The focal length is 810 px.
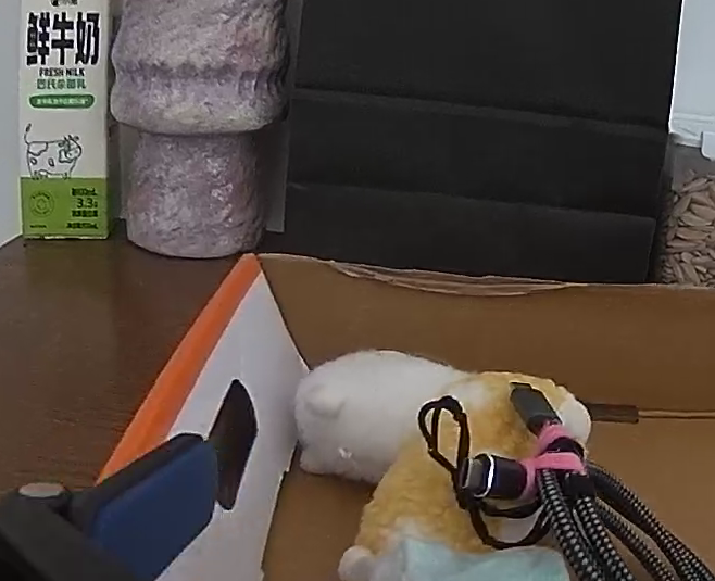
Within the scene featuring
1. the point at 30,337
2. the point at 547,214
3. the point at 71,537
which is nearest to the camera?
the point at 71,537

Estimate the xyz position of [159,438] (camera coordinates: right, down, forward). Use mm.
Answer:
(-58, 43, 230)

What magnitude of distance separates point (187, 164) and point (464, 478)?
40.1 centimetres

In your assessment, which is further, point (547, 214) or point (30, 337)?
point (547, 214)

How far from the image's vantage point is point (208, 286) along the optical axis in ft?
1.79

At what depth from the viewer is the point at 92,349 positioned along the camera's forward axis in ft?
1.45

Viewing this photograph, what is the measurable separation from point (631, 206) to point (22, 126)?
0.46m

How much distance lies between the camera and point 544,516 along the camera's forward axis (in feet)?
0.73

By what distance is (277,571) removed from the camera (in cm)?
27.4

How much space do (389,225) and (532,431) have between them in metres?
0.32

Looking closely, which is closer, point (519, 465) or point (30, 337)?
point (519, 465)

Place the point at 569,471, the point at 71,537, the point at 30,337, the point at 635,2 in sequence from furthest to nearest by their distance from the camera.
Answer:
1. the point at 635,2
2. the point at 30,337
3. the point at 569,471
4. the point at 71,537

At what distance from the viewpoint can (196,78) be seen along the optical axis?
538 mm

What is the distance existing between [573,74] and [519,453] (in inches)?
13.41

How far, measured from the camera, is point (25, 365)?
414 mm

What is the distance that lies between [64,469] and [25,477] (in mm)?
18

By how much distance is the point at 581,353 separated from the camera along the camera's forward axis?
383mm

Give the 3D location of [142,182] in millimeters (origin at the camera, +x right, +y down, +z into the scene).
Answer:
(-162, -78, 591)

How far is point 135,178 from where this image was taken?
23.55 inches

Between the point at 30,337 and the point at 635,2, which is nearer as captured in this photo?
the point at 30,337

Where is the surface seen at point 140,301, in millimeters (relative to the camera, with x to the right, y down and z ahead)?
(-141, 8, 513)

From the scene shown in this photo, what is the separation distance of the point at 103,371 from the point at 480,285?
0.20 metres

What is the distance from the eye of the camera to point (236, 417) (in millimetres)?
297
